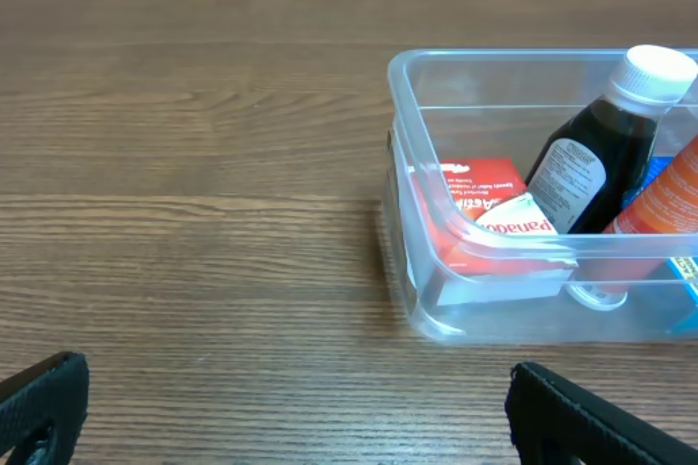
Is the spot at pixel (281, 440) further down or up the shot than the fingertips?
The spot at pixel (281, 440) is further down in the shot.
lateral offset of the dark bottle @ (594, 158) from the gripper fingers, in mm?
Looks like 155 mm right.
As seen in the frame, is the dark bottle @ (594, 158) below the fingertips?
No.
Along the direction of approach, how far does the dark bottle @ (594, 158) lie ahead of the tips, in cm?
Close to 14.8 cm.
